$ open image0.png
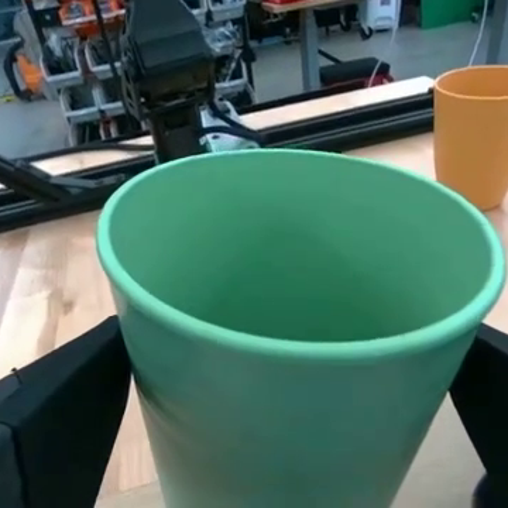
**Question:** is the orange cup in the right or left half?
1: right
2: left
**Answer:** 1

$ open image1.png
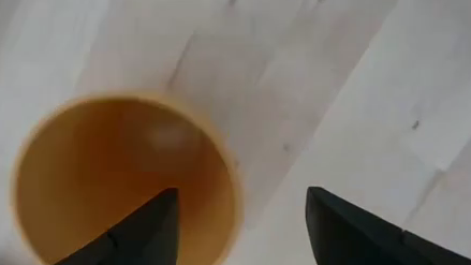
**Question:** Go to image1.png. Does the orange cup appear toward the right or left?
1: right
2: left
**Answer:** 2

